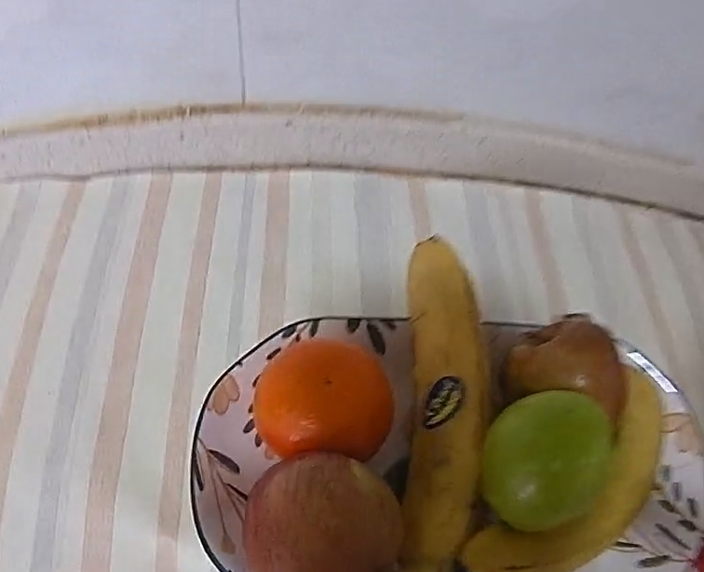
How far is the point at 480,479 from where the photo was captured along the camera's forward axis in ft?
0.773

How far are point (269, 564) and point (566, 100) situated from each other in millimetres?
352

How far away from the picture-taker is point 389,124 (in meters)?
0.380

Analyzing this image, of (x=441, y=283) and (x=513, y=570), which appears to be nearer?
(x=513, y=570)

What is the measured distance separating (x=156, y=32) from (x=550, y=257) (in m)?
0.291

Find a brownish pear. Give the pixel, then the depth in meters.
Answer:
[561, 357], 0.251 meters

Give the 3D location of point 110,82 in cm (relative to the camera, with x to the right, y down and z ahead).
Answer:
(-15.2, -14.3, 34.0)

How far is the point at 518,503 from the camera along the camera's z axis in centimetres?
20.9

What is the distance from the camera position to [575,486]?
20.7cm

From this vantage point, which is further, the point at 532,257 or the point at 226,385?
the point at 532,257

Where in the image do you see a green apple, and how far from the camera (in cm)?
(547, 460), 20.7 cm

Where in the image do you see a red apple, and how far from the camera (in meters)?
(322, 533), 0.188 meters

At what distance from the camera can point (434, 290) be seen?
0.911 ft

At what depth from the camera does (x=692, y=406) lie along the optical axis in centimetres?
32.5

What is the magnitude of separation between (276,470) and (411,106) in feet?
0.884

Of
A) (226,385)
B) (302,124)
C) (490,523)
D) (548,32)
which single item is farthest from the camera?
(302,124)

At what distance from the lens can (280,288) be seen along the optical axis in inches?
13.34

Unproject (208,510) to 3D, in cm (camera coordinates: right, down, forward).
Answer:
(-6.3, 9.8, 23.2)

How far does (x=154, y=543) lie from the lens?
242mm

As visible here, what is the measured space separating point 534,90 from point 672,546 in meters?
0.295
